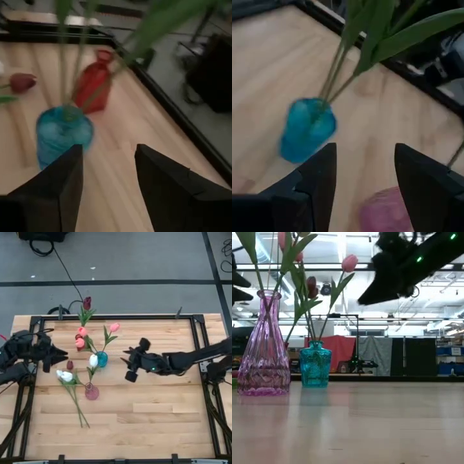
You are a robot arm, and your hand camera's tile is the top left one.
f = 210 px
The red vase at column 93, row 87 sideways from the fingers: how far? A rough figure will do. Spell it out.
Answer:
One centimetre left.
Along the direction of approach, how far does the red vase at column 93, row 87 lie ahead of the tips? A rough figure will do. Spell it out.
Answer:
Twenty-five centimetres.
